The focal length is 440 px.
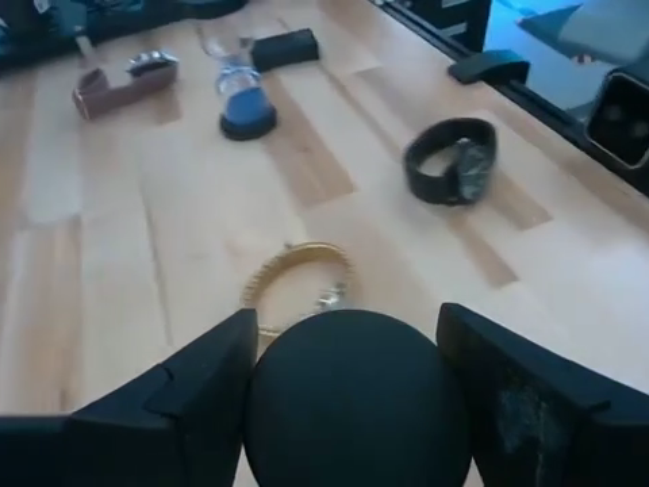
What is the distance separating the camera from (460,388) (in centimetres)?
9.5

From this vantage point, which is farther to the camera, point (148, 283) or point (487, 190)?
point (487, 190)

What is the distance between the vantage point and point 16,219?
29.9 cm

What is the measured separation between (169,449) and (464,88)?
0.352m

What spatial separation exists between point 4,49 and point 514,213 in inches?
20.78

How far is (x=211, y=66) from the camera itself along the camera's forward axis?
1.377 feet

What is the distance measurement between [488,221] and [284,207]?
12.3cm

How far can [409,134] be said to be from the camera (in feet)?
1.034

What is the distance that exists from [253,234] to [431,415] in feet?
0.653

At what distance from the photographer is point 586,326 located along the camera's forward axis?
205 mm

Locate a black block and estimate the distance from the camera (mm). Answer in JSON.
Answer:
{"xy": [281, 50], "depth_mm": 399}

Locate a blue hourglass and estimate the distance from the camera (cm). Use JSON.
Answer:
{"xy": [242, 100], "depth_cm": 32.0}

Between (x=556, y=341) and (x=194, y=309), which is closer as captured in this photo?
(x=556, y=341)

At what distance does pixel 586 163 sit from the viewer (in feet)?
0.908

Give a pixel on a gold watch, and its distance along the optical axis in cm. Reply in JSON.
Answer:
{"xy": [299, 276], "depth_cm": 24.1}

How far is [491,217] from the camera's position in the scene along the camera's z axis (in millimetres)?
255

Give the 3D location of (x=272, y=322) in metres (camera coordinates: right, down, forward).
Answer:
(-0.027, 0.040, 0.223)

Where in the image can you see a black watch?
(452,160)

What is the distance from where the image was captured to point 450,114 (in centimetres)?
32.7

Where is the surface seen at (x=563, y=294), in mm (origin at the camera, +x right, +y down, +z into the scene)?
(117, 25, 217)

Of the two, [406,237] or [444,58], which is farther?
[444,58]

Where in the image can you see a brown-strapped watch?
(126, 81)
